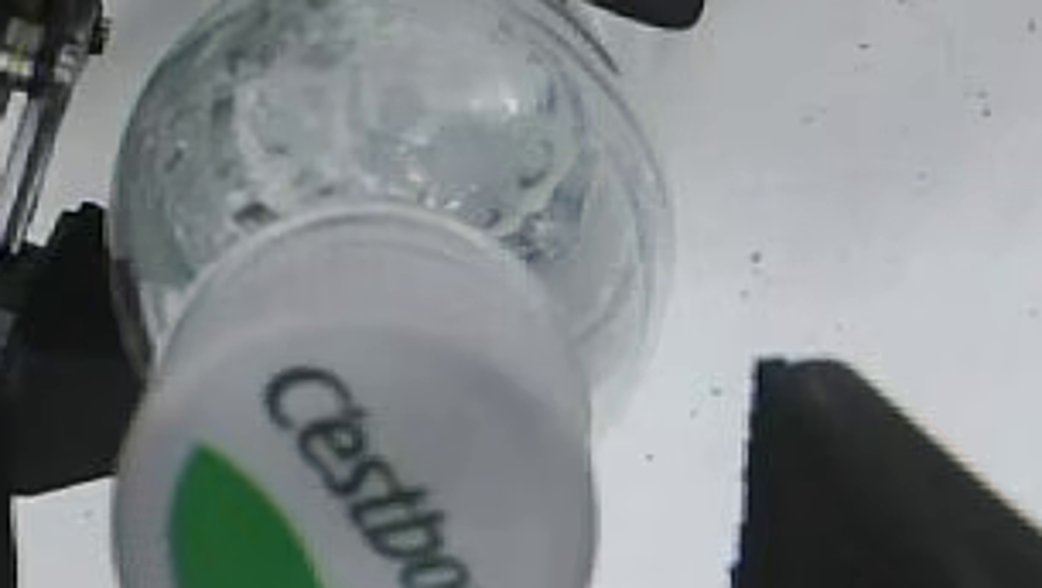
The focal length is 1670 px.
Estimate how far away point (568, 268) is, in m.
0.169
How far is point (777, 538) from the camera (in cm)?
11.2
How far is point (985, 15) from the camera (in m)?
0.261
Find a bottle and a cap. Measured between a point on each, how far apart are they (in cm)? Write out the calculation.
Bottle: at (394, 210), depth ≈ 12.6 cm
Cap: at (357, 473), depth ≈ 11.1 cm
Offset across the image ≈ 1.7 cm
Depth offset = 12.6 - 11.1 = 1.5 cm
Total distance = √(offset across the image² + depth offset²) = √(1.7² + 1.5²) = 2.3 cm
